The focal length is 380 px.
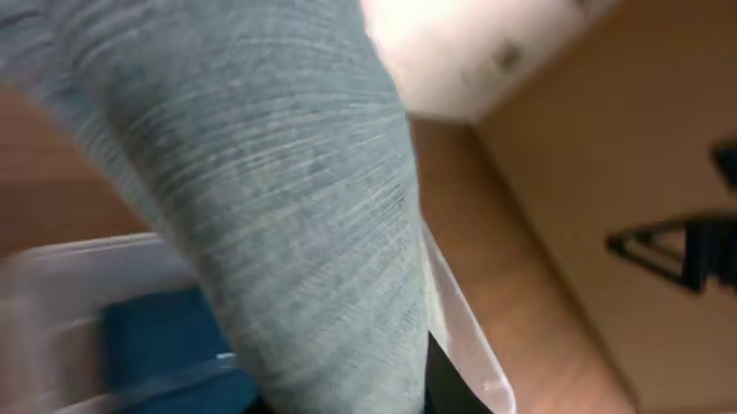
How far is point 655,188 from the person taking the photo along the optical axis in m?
0.80

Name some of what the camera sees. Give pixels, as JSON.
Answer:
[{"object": "grey garment", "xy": [264, 196]}]

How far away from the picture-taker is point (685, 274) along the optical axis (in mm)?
290

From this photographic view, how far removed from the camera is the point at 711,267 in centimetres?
29.1

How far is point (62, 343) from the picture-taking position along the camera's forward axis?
0.30 meters

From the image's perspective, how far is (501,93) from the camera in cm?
99.8

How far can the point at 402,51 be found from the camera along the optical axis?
687 mm

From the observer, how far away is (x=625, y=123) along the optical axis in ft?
2.72

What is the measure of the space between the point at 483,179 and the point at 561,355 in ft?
1.39

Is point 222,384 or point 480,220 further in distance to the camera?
point 480,220

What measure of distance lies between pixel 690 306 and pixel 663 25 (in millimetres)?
593

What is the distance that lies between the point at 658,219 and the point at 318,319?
971 millimetres

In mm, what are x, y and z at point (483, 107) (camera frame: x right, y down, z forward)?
(311, -279, 1030)

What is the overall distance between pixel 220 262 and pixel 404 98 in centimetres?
81.4

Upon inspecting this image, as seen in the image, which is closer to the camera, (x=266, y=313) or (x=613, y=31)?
(x=266, y=313)

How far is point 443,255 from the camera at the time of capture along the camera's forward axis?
0.68 meters

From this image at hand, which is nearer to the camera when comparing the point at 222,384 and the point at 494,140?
the point at 222,384

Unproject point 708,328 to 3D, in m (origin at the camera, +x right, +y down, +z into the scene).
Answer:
(0.690, 0.245, 0.755)
